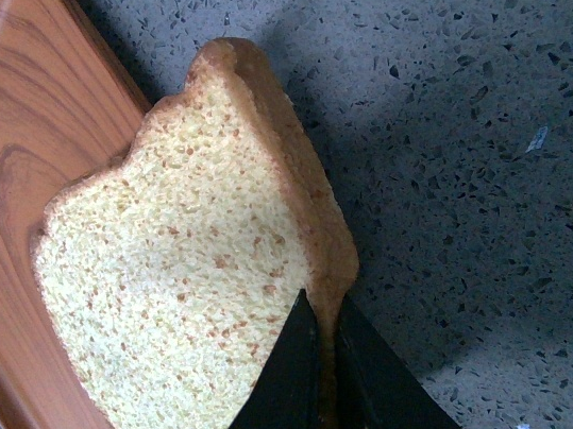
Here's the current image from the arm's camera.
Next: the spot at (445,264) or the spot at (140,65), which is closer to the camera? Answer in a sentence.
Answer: The spot at (445,264) is closer.
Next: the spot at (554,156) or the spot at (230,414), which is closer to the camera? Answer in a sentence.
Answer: The spot at (554,156) is closer.
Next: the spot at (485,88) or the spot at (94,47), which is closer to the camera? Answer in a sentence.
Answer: The spot at (485,88) is closer.
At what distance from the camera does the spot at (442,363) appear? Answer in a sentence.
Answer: The spot at (442,363) sits about 118 mm away.
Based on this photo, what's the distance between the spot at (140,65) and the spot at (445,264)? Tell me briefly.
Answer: roughly 112 mm
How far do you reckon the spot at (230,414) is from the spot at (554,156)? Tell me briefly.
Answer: ~104 mm
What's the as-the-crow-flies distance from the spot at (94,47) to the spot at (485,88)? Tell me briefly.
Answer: About 117 mm.
